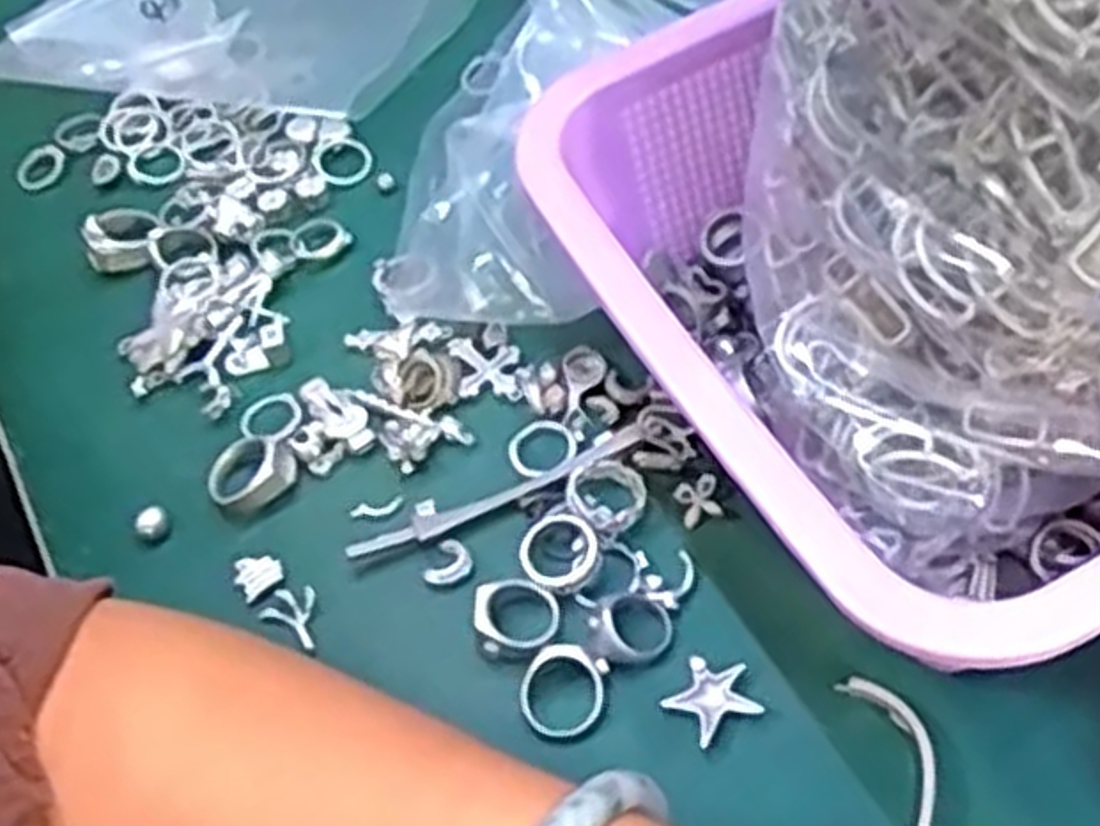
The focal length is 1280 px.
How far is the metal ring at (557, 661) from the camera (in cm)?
35.2
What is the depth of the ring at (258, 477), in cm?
40.7
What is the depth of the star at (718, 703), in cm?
34.7
